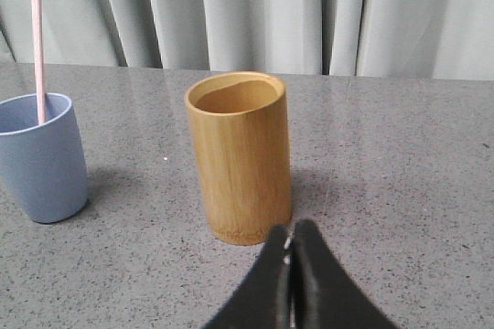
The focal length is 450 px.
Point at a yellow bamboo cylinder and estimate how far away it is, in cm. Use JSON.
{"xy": [226, 134], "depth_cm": 32.7}
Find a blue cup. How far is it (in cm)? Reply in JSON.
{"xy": [43, 172], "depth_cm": 38.6}
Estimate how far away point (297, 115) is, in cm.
59.3
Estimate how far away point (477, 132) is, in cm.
53.6
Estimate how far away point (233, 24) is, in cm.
71.1
